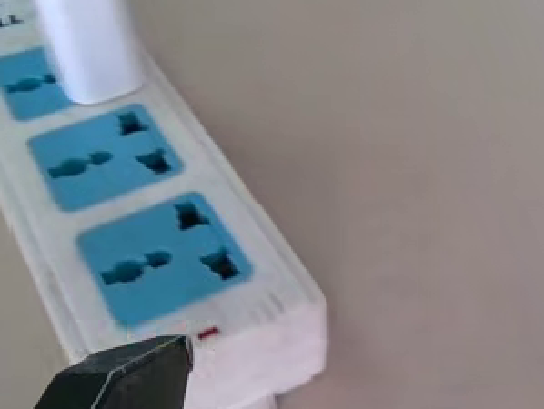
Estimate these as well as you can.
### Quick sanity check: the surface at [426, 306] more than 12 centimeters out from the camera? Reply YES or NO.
YES

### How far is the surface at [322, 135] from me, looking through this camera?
25.7 centimeters

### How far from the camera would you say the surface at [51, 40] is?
20.8 centimeters

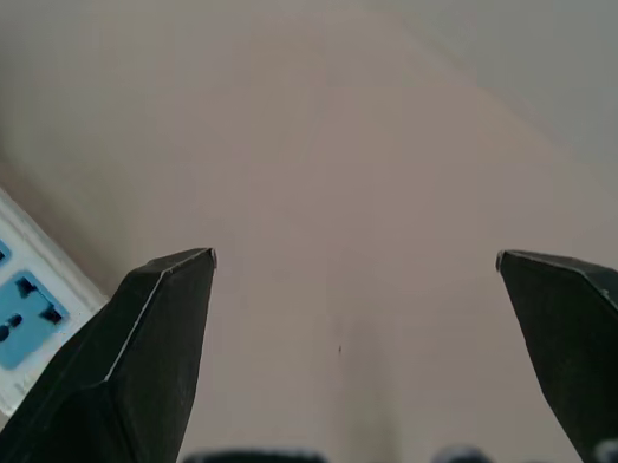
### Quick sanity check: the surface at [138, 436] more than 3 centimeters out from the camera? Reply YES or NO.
YES

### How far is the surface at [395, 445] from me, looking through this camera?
22.4 centimeters

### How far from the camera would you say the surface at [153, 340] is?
6.9 centimeters

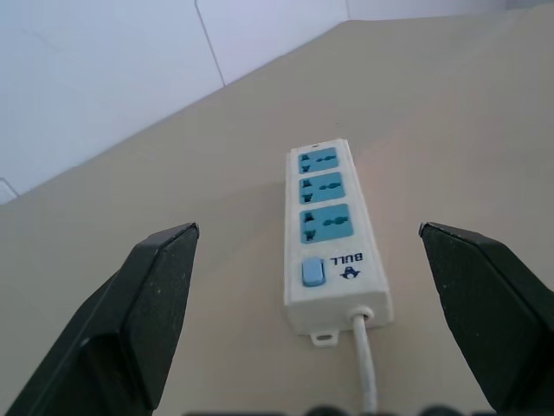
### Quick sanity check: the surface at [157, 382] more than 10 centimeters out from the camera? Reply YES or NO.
NO

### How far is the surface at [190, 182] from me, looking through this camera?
36.6 centimeters

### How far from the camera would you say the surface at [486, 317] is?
7.1 centimeters

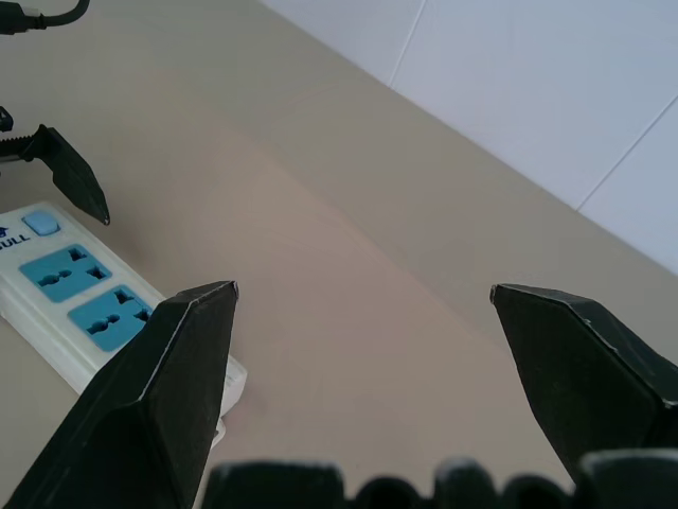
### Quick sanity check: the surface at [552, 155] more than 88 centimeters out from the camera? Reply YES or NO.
NO

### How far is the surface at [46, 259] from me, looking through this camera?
24.2 centimeters

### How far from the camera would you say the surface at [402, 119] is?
60.5 centimeters

